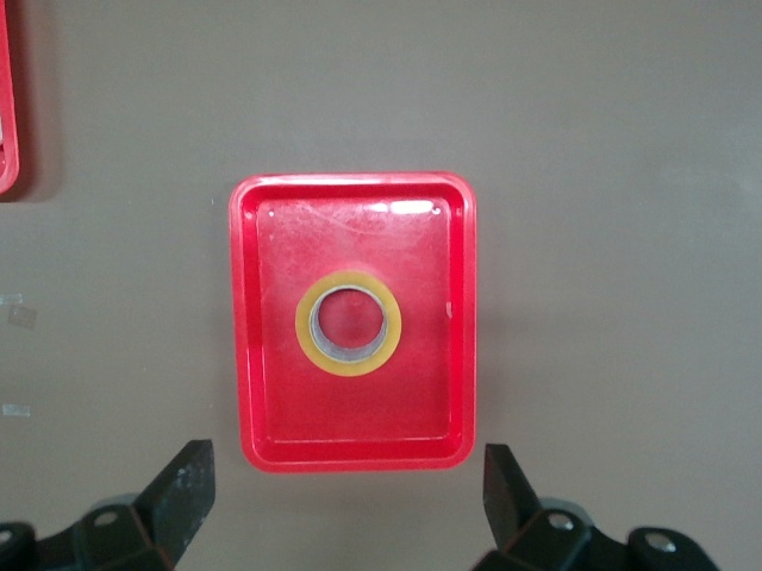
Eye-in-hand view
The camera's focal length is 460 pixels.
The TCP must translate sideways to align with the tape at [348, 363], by 1 inch to the left.
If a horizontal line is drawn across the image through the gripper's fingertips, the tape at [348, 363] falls above it.
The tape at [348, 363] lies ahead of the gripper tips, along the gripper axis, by 13 inches.
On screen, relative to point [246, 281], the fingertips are lower.
